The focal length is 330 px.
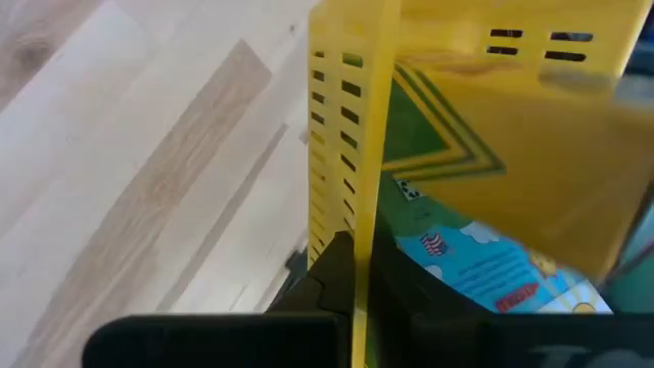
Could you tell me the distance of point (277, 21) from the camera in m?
0.32

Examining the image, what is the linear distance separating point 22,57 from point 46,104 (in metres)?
0.03

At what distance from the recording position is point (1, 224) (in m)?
0.22

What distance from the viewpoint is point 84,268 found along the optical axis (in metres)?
0.26

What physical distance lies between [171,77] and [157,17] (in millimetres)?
43

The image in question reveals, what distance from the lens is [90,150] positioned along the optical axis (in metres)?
0.24

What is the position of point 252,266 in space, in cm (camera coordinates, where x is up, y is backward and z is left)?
(-9.3, -38.8, 9.0)

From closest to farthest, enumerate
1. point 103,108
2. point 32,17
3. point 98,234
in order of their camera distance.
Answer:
1. point 32,17
2. point 103,108
3. point 98,234

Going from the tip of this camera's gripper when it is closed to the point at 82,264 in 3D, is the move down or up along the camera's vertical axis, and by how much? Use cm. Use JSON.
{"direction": "down", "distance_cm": 4.2}

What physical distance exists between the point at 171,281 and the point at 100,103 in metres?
0.17

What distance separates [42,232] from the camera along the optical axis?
23.5 cm

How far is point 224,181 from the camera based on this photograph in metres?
0.33

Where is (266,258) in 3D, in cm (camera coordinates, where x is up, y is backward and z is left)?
(-8.6, -39.9, 7.6)

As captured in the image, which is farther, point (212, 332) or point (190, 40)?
point (190, 40)

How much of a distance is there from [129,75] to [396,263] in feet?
0.84

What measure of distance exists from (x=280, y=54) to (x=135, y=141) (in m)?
0.16

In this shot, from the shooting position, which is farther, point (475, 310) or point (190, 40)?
point (190, 40)

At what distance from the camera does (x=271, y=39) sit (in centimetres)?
32.0

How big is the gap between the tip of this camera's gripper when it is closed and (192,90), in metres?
0.24

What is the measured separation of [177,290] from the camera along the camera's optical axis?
326 millimetres

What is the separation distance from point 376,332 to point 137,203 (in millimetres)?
261

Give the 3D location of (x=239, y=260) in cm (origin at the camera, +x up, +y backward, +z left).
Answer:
(-8.2, -37.1, 10.1)

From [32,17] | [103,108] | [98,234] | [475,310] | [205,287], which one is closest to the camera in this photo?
[475,310]

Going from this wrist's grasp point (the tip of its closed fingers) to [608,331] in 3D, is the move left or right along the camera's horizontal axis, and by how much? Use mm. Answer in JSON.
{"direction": "right", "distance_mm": 20}

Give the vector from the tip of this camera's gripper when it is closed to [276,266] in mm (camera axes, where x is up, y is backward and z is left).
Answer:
(-80, -307, 77)

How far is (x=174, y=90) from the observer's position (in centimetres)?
27.1

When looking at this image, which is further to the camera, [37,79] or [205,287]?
[205,287]
